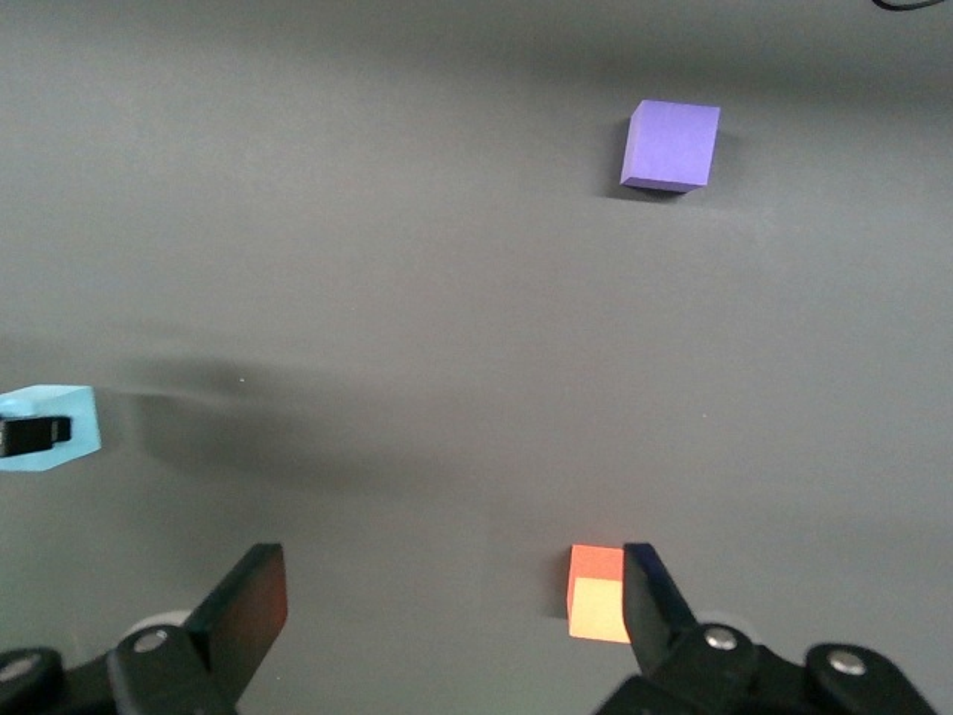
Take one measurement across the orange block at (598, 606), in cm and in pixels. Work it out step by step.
True size ~ 8.5 cm
Opposite edges: (598, 547), (598, 639)
Size in pixels = 639 - 547 = 92 px
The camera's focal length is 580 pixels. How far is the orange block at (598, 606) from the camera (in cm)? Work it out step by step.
Distance from the camera = focal length * true size / size in pixels = 580 * 8.5 / 92 = 53.6 cm
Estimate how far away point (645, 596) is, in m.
0.126
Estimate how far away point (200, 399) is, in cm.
60.5
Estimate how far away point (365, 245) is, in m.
0.558
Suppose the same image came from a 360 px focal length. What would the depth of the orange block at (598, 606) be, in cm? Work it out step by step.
Distance from the camera = focal length * true size / size in pixels = 360 * 8.5 / 92 = 33.3 cm
